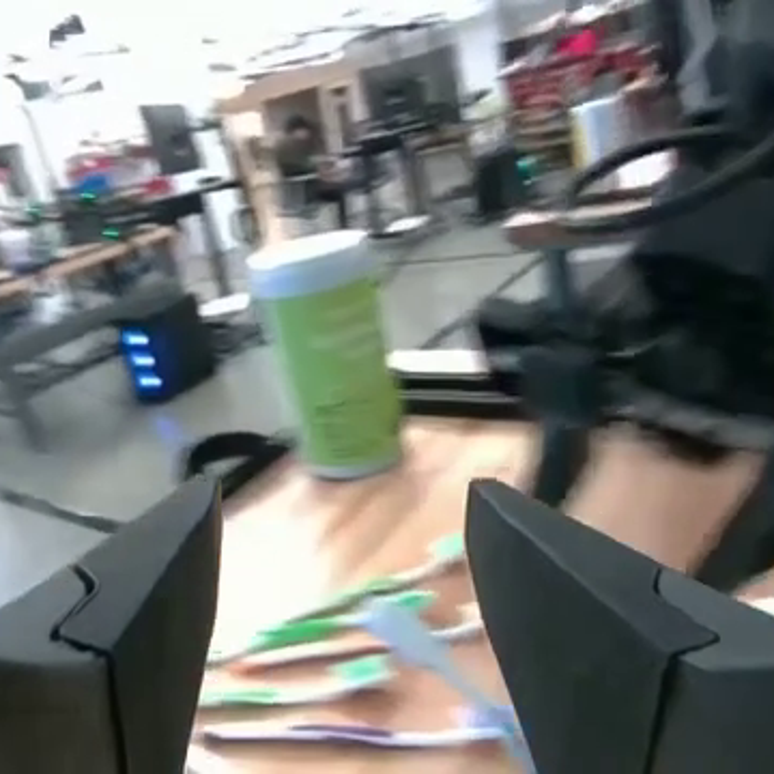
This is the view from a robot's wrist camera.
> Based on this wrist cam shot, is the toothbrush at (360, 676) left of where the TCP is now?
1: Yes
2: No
2
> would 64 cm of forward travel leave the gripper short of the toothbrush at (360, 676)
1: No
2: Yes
1
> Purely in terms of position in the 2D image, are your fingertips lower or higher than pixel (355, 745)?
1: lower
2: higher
2
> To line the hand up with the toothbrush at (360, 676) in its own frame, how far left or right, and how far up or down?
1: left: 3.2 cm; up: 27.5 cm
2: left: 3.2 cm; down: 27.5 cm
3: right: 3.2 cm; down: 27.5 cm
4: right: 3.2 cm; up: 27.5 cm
3
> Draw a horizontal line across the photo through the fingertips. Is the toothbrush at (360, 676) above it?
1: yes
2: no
2
